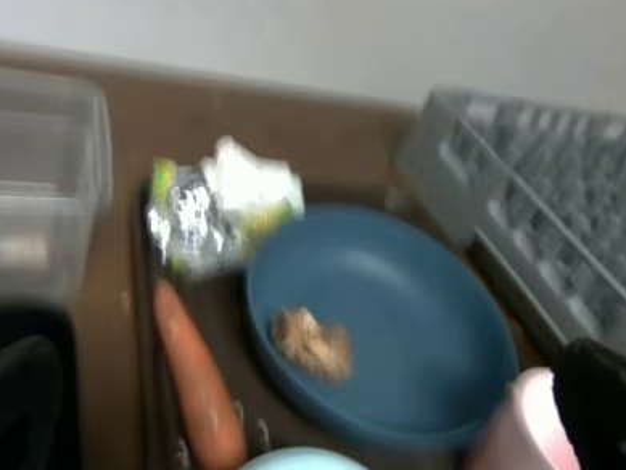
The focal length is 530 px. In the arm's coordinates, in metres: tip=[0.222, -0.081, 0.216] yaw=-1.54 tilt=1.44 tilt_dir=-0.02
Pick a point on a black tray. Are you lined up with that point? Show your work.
Black tray: at (277, 428)
Where the gripper would land if lowered straight down: below the image
Error right in the image ≈ 0.057 m
Error up in the image ≈ 0.118 m
Image right, in the arm's axes = (cos(yaw), sin(yaw)) = (cos(-1.54), sin(-1.54)) = (0.031, -1.000)
Image up, in the arm's axes = (-sin(yaw), cos(yaw)) = (1.000, 0.031)
Move = error right × image right + error up × image up = 0.057 × (0.031, -1.000) + 0.118 × (1.000, 0.031) = (0.120, -0.053) m
Target = tip + move = (0.222, -0.081) + (0.120, -0.053) = (0.342, -0.134) m
Length of the move = √(0.120² + (-0.053)²) = 0.131 m
Lined up (within 0.02 m)? 0.131 ≥ 0.02, so no
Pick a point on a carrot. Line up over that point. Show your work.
Carrot: at (213, 428)
Where the gripper would land if lowered straight down: below the image
Error right in the image ≈ 0.014 m
Error up in the image ≈ 0.096 m
Image right, in the arm's axes = (cos(yaw), sin(yaw)) = (cos(-1.54), sin(-1.54)) = (0.031, -1.000)
Image up, in the arm's axes = (-sin(yaw), cos(yaw)) = (1.000, 0.031)
Move = error right × image right + error up × image up = 0.014 × (0.031, -1.000) + 0.096 × (1.000, 0.031) = (0.096, -0.011) m
Target = tip + move = (0.222, -0.081) + (0.096, -0.011) = (0.318, -0.092) m
Length of the move = √(0.096² + (-0.011)²) = 0.097 m
Already lined up (within 0.02 m)? 0.097 ≥ 0.02, so no
